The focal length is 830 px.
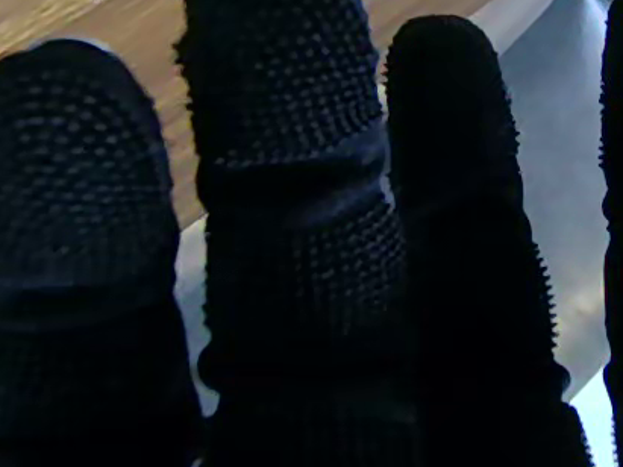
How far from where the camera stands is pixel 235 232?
8.3 cm

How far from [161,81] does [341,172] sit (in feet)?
0.787

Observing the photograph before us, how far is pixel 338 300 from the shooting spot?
82 mm

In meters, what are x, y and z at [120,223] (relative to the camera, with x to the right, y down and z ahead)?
(-0.017, -0.001, 0.080)

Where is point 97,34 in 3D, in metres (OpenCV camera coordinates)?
(-0.063, -0.060, 0.254)

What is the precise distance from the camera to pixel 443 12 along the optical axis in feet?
1.588

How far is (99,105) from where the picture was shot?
0.250 feet

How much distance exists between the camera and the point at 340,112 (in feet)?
0.255

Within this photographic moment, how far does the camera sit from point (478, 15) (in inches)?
20.97

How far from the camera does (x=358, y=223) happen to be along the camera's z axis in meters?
0.082

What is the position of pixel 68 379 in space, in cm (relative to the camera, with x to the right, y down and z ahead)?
(-2.3, 1.3, 8.7)

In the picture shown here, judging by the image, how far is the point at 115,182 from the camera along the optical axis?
0.079 metres

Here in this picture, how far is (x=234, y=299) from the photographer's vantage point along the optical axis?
8.4 cm
